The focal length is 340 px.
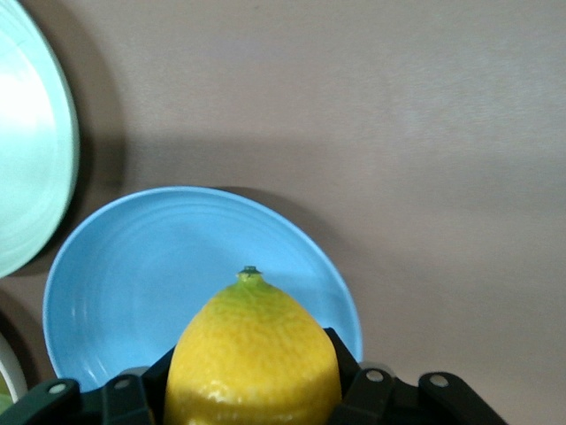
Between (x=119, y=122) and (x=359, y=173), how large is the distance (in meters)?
0.149

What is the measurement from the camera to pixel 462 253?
204 millimetres

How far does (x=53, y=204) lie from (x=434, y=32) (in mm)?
240

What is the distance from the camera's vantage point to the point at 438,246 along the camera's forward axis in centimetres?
20.5

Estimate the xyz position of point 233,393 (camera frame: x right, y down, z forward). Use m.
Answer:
(-0.015, 0.050, 0.095)

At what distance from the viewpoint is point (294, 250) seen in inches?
7.75

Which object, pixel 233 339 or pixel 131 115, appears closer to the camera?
pixel 233 339

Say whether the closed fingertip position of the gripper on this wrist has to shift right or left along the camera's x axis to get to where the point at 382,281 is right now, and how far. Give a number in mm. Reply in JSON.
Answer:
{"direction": "right", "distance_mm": 72}

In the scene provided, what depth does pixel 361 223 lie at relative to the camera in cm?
20.7

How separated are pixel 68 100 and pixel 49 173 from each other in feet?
0.159

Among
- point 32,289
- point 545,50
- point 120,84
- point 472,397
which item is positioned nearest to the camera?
point 472,397

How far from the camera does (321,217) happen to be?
0.684 ft

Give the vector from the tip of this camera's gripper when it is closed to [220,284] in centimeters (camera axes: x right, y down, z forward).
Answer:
(-3.0, -1.5, 5.2)

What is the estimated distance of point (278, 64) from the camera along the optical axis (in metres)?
0.191

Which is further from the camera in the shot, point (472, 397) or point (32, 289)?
point (32, 289)

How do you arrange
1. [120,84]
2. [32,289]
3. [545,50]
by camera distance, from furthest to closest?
[32,289]
[120,84]
[545,50]

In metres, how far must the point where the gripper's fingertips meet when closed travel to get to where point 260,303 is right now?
0.056

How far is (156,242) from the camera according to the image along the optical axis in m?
0.213

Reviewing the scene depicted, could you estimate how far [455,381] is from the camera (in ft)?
0.347

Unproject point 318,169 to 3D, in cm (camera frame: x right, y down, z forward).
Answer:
(2.0, -2.6, 20.2)

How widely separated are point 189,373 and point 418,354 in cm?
17.3

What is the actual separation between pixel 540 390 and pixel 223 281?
216 mm

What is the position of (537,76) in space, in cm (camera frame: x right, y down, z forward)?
(13.3, -7.2, 17.8)

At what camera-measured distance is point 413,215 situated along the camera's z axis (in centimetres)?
20.2

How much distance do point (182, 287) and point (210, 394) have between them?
131mm

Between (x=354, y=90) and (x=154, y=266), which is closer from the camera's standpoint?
(x=354, y=90)

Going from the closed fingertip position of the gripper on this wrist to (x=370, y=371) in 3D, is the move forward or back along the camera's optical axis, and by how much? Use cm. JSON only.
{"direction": "back", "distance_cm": 5.1}
